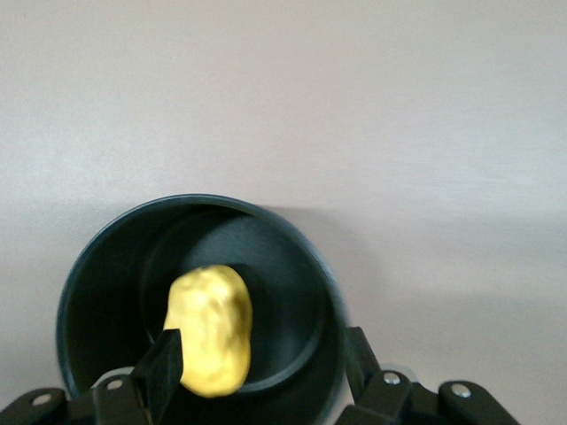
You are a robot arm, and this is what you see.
Find the depth of the potato at pixel (210,328). In metres, please. No need to be exact. Tell me briefly.
Answer: That's 0.23m.
From this vantage point, how far off is the spot at pixel (415,262), in metres? No need to be exact. Tell me briefly.
Answer: It's roughly 0.27m from the lens.
Of the spot at pixel (266,412) and the spot at pixel (36,319), which lies nearer to the camera? Tell me briefly.
Answer: The spot at pixel (266,412) is closest.
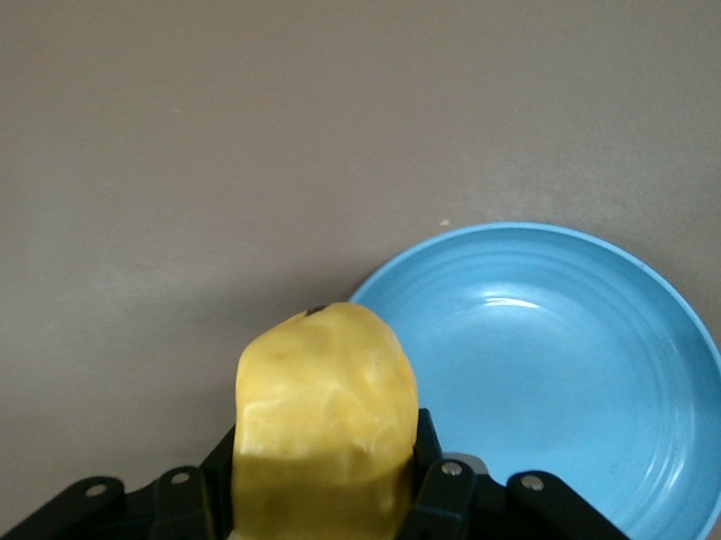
Find the depth of the potato at pixel (323,421). In metres, please. No need to be exact. Tell me briefly.
Answer: That's 0.12m.
From this vantage point, how far off is the spot at pixel (239,474), in metres? No need to be exact. Tell me briefly.
Answer: It's roughly 0.12m from the lens.
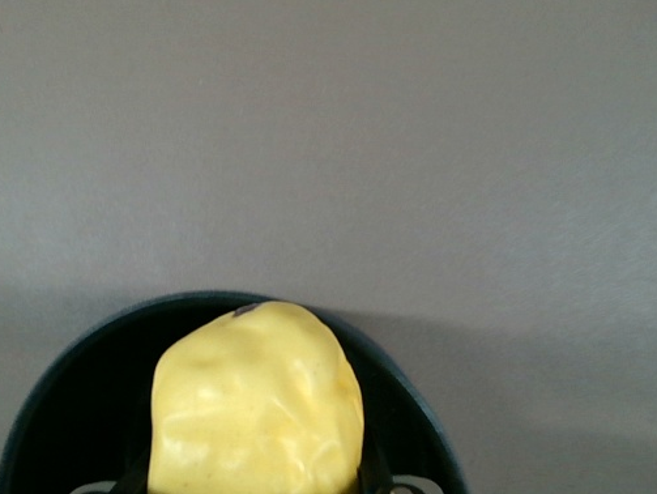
Find the depth of the potato at pixel (256,447). In metres, please. No need to be exact. Tell me briefly.
Answer: That's 0.12m.
From this vantage point, how far off is the spot at pixel (638,173), in metres? No need to be exact. Tell me briefly.
Answer: It's roughly 0.24m from the lens.
